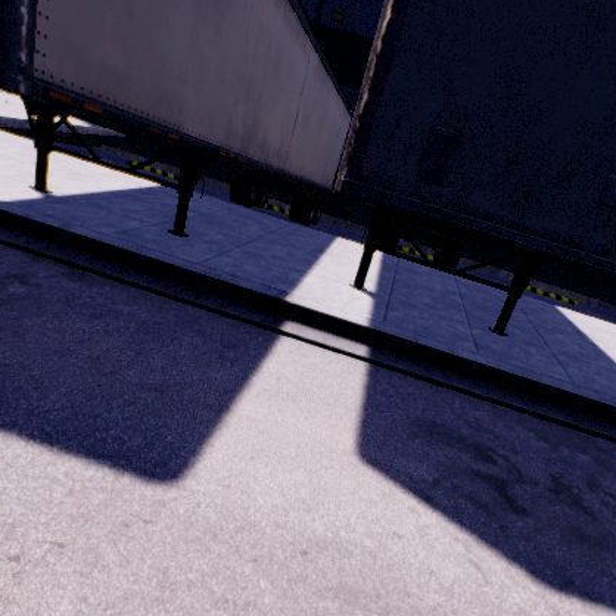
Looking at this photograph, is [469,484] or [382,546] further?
[469,484]

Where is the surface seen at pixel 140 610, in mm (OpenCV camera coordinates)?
(-762, 1390, 2042)

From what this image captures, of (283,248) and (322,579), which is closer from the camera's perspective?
(322,579)

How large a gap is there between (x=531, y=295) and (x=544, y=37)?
1386cm

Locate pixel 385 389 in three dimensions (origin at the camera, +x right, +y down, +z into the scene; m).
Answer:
(0.82, 0.87, 4.79)

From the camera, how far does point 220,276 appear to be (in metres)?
5.97

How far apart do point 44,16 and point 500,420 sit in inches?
203

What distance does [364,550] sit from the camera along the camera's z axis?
8.74ft

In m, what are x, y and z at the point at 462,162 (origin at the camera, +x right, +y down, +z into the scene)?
(1.09, -0.98, 3.38)

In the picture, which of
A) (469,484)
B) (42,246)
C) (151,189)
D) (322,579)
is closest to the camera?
(322,579)

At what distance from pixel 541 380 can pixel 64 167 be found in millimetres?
9407

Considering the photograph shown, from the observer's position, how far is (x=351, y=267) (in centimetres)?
839

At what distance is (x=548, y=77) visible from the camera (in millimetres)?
3196

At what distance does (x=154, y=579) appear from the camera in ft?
7.23

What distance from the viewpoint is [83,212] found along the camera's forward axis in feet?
23.5

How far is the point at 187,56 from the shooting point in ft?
19.3

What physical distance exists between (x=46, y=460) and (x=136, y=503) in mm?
627

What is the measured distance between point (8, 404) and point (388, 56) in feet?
11.3

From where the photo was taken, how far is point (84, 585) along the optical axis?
2.10 meters

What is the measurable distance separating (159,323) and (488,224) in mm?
3300

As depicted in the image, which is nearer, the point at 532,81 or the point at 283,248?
the point at 532,81

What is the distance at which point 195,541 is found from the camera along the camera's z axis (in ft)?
8.10

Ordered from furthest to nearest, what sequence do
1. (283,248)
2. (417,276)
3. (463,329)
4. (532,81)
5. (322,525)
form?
(417,276) > (283,248) > (463,329) > (532,81) > (322,525)
